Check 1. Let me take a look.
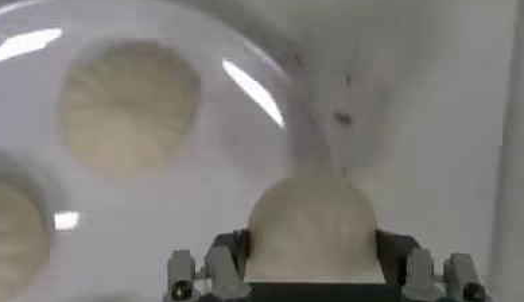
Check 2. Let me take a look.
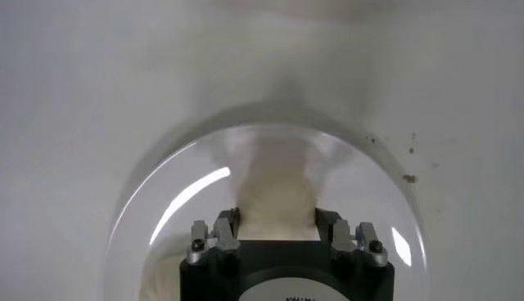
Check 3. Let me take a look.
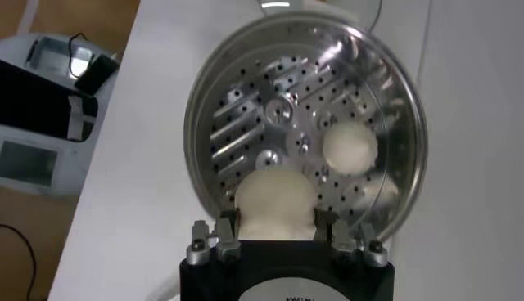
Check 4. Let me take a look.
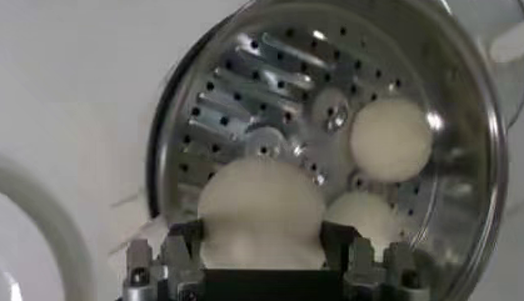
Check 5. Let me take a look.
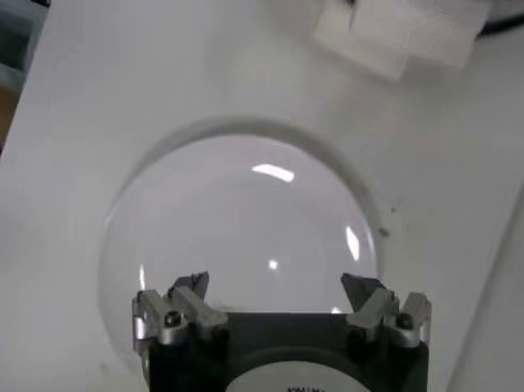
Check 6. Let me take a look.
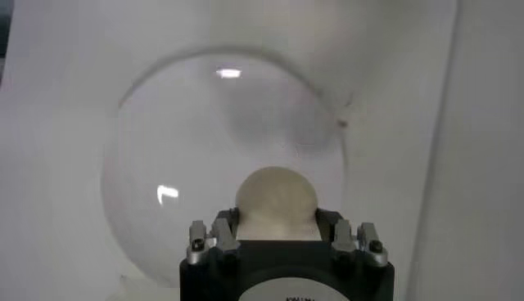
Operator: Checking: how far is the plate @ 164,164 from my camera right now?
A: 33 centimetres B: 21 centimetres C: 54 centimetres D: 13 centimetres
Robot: A: 33 centimetres
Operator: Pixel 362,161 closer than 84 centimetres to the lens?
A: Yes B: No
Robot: A: Yes
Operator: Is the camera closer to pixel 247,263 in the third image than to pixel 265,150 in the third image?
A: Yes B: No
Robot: A: Yes
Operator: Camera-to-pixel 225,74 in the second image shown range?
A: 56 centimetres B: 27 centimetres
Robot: B: 27 centimetres
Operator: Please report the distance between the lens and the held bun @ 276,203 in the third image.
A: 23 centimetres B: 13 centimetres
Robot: A: 23 centimetres
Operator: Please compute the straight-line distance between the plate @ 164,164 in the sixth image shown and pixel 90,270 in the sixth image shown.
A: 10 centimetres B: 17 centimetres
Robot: B: 17 centimetres
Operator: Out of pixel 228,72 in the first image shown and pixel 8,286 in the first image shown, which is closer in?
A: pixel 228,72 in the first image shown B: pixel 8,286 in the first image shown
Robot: B: pixel 8,286 in the first image shown
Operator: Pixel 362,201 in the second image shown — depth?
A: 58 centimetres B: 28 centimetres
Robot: B: 28 centimetres
